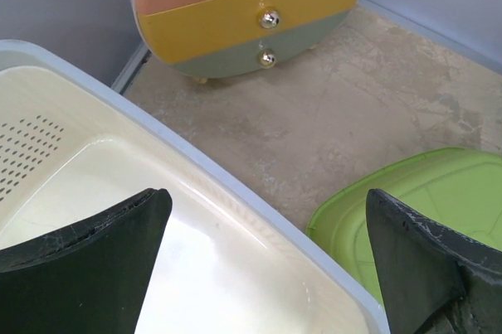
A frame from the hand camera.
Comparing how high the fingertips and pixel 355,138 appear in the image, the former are lower.
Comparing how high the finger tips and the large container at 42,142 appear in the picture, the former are lower.
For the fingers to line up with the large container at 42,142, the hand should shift 9.0 inches left.
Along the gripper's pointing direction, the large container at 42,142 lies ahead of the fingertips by 5.8 inches.
